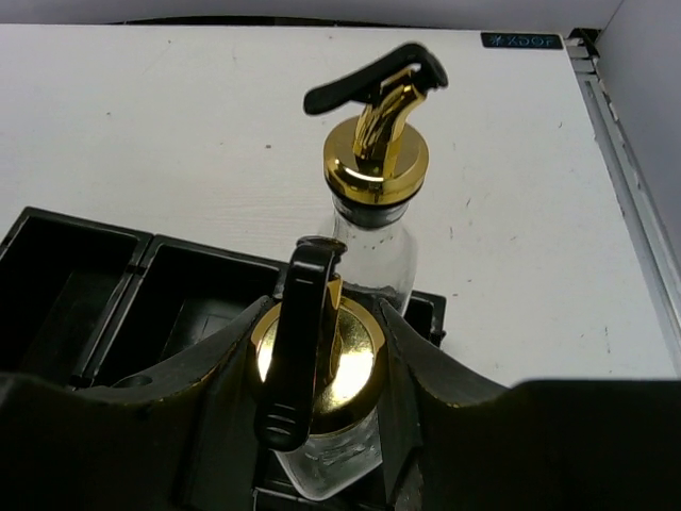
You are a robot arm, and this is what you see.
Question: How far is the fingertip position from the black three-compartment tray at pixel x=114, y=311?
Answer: 23.4 centimetres

